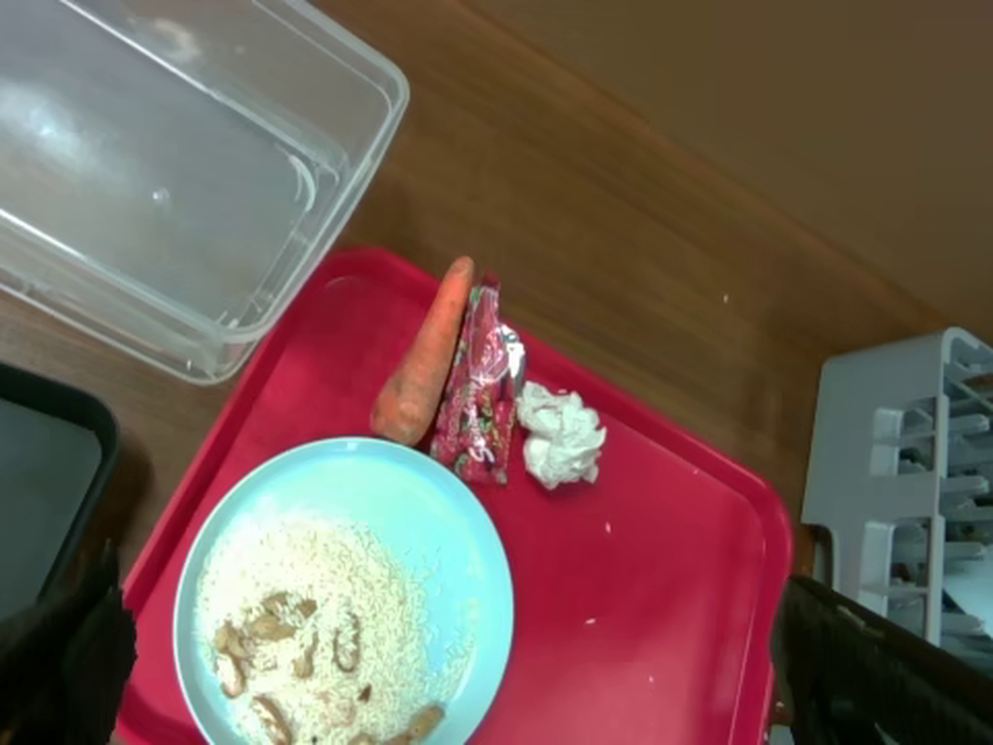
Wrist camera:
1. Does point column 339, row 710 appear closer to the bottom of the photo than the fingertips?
yes
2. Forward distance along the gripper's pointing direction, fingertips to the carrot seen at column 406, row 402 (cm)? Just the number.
26.8
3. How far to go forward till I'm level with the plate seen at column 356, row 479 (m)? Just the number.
0.251
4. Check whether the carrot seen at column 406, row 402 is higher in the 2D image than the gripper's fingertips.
yes
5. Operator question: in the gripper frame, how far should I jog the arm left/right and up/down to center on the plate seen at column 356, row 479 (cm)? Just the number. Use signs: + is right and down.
[-5.5, 15.2]
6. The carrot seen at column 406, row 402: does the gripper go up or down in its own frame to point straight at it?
down
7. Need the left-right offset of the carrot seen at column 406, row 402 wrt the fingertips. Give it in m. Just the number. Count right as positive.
-0.026
